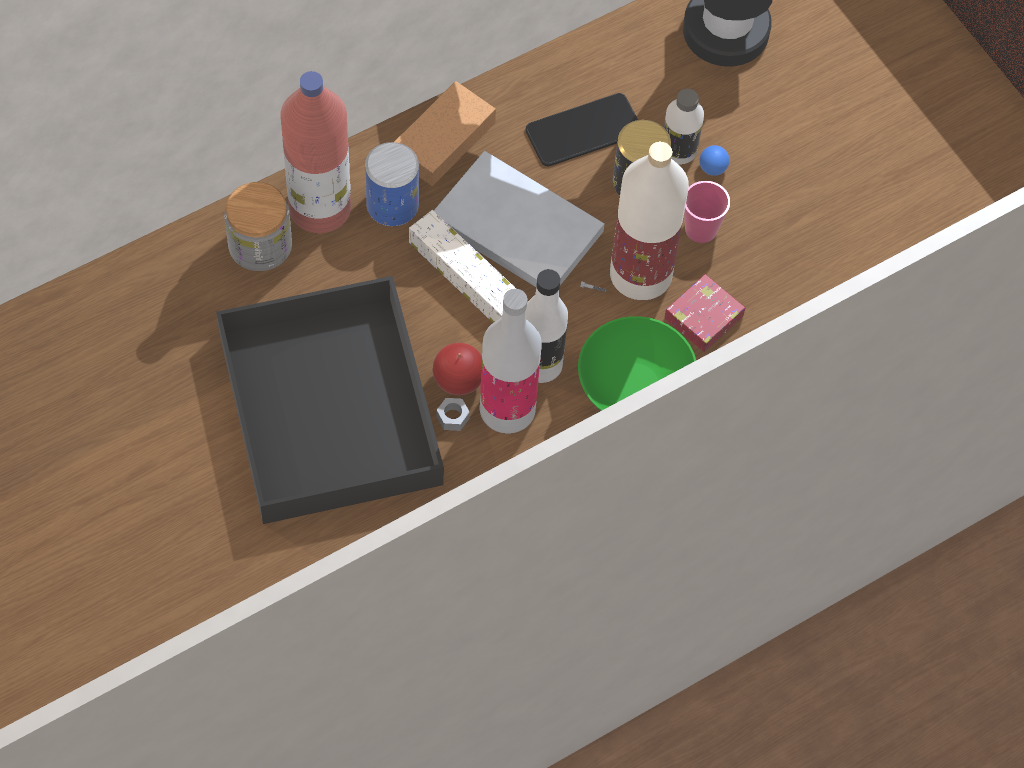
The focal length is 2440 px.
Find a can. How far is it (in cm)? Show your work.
Location: (392, 183)
Opposite edges: (392, 142), (392, 225)
Span in pixels = 225 - 142 = 83 px
True span ≈ 12.2 cm
Distance from the camera = focal length × true span / span in pixels = 2440 × 12.2 / 83 = 358.7 cm
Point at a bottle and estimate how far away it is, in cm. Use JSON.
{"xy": [684, 125], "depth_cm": 342.0}
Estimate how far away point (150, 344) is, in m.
3.34
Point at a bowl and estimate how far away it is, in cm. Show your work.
Location: (629, 358)
Opposite edges: (580, 379), (674, 329)
Span in pixels = √((674 - 580)² + (379 - 329)²) = 106 px
True span ≈ 14.6 cm
Distance from the camera = focal length × true span / span in pixels = 2440 × 14.6 / 106 = 336.1 cm
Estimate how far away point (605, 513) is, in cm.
310.3
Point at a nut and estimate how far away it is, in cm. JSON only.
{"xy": [453, 406], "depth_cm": 330.0}
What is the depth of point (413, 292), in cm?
339.1
